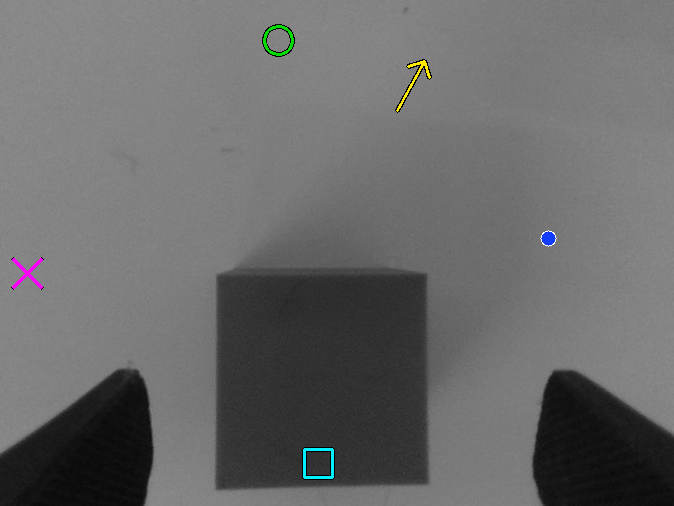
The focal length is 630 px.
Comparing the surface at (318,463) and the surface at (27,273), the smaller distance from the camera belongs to the surface at (318,463).
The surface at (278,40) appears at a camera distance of 191 millimetres.
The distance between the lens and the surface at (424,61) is 197 millimetres.
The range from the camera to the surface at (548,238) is 202 millimetres.
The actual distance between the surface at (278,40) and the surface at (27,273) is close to 101 millimetres.
